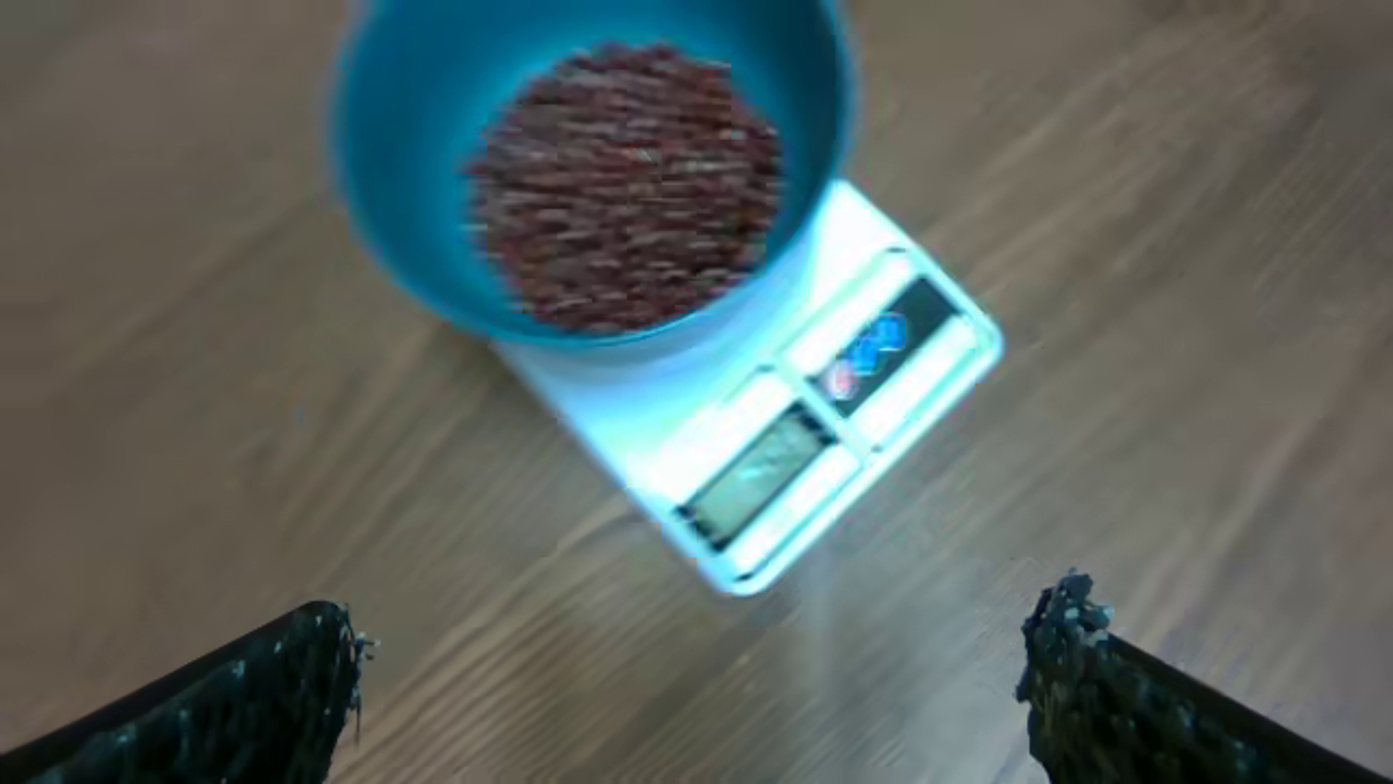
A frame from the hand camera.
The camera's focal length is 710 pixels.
<question>Suppose a robot must pull the blue bowl at (442, 57), not push it, so it lines up with the image centre. Which side of the blue bowl at (442, 57) should the gripper hold, right or left?</question>
<answer>right</answer>
<question>If the robot turned its wrist camera as little as possible so that the blue bowl at (442, 57) just slipped out of view, would it turn left or right?</question>
<answer>right</answer>
